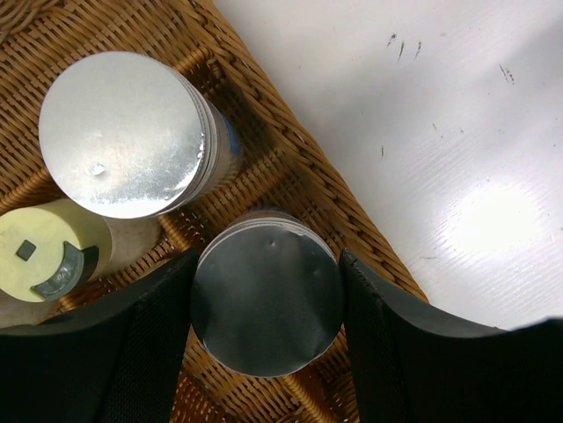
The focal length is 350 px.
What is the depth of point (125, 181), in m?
0.120
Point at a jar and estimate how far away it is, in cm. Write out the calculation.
Location: (134, 143)
Opposite edges: (92, 55), (171, 209)
Size in the image = √((171 - 92)² + (209 - 55)²) = 173 px
Physical size ≈ 5.7 cm
Distance = focal length × physical size / size in the image = 350 × 5.7 / 173 = 11.5 cm
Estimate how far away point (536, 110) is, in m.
0.278
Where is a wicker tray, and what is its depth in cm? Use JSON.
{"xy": [46, 35], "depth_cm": 25.3}
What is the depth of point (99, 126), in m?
0.117
